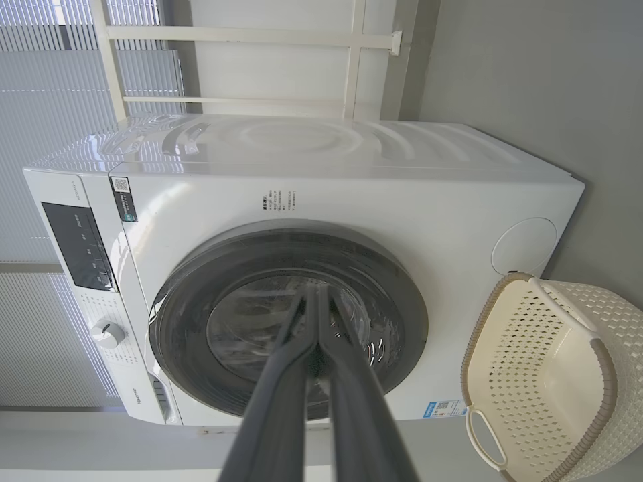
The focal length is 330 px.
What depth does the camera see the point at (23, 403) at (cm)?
171.9
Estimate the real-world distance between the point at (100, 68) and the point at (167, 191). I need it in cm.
89.9
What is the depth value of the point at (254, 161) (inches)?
17.9
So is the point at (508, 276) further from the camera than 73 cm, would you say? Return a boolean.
false
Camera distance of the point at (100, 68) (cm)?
98.9
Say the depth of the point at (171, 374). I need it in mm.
527
